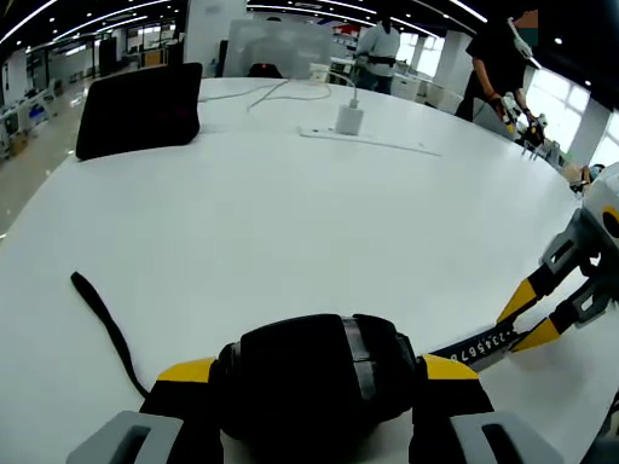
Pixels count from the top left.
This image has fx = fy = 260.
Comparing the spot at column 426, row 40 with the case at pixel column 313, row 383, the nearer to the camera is the case at pixel column 313, row 383.
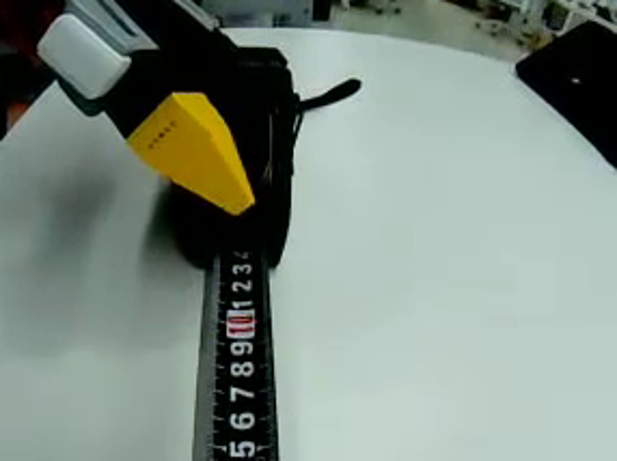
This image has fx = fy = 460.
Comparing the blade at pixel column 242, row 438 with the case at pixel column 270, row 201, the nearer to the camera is the blade.
